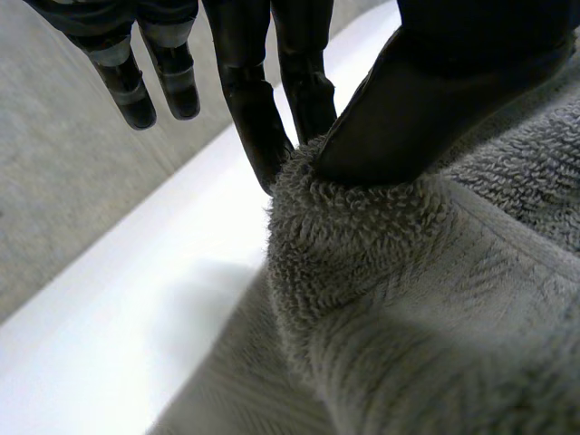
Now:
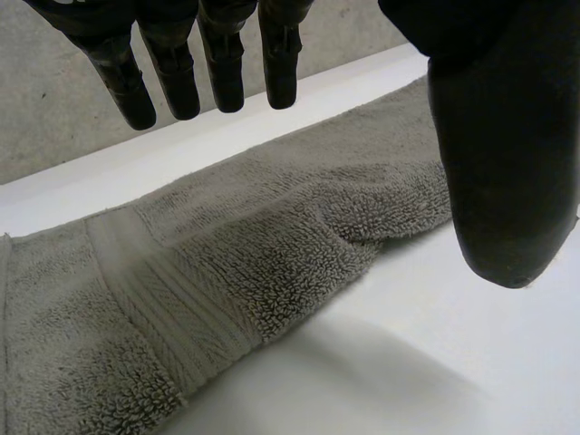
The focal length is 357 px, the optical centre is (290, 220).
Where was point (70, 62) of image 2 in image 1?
[17, 164]
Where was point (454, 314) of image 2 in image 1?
out of view
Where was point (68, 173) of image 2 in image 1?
[63, 294]
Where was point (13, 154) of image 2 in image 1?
out of view
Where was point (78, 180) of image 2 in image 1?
[79, 302]
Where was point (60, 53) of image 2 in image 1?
[2, 159]
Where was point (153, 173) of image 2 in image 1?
[171, 263]
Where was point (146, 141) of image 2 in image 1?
[137, 221]
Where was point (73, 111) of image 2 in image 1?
[42, 217]
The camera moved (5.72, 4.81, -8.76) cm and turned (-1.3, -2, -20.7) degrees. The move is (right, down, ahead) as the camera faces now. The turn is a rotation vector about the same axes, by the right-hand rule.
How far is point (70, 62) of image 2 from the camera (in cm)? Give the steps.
In image 1: (17, 164)
Lens distortion: small
Without the rotation = (17, 164) rotated by (1.3, 2, 20.7) degrees = (72, 68)
Shift in y = 68 − 62 = 6 px, too small to triangulate
Depth ≈ 53.2 cm
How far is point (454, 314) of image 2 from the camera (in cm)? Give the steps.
In image 1: out of view, so can't triangulate
Depth ≈ 17.1 cm
